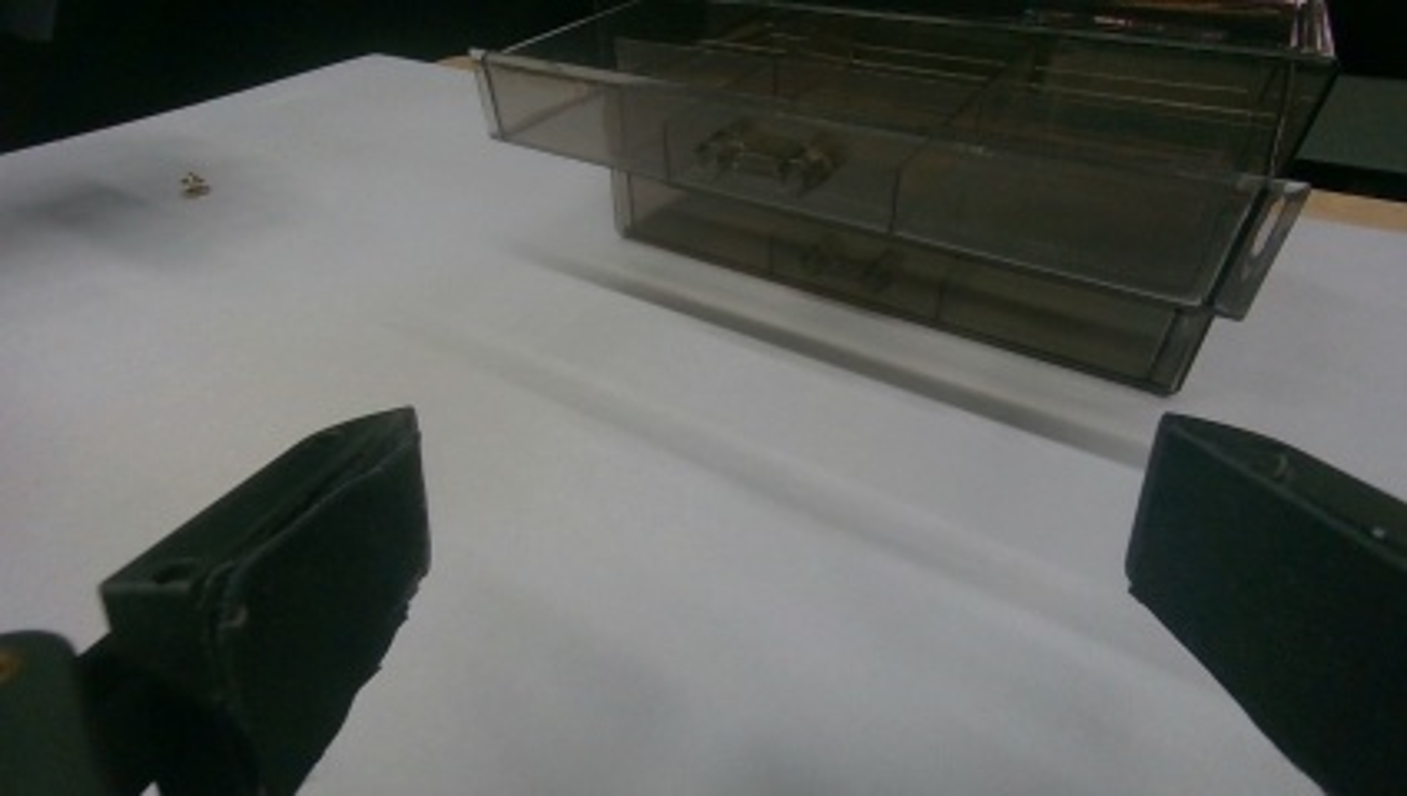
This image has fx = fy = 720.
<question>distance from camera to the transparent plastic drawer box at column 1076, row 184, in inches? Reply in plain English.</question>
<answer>6.6 in, roughly.</answer>
